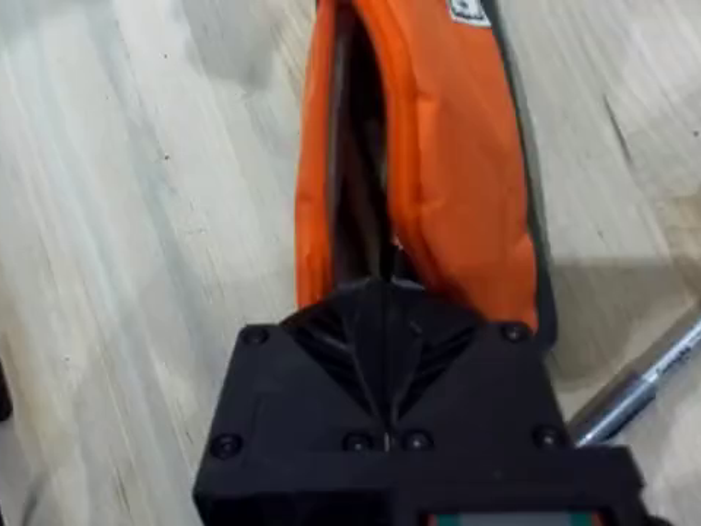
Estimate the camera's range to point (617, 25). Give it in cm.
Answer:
approximately 22.2 centimeters
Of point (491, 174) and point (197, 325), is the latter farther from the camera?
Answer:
yes
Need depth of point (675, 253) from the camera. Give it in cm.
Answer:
approximately 21.6 centimeters
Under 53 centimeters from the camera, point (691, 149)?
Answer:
yes
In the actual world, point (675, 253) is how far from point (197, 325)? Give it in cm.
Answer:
approximately 24.8 centimeters
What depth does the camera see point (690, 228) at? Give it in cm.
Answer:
approximately 21.4 centimeters
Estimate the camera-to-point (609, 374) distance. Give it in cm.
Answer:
approximately 22.8 centimeters
